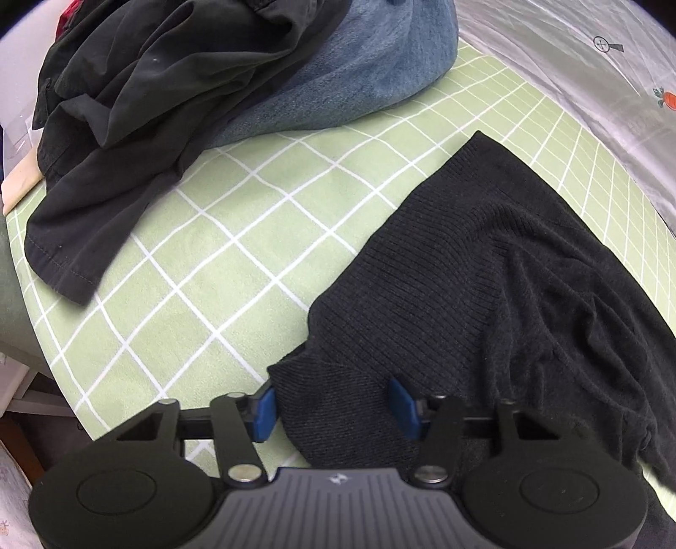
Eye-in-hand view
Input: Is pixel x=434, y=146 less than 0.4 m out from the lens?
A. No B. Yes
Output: B
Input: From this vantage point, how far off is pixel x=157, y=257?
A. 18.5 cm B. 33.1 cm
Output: A
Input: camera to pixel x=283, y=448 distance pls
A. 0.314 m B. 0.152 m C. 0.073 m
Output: B
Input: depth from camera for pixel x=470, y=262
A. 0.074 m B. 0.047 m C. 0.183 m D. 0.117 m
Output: C
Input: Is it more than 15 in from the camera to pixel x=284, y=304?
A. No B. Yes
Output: A
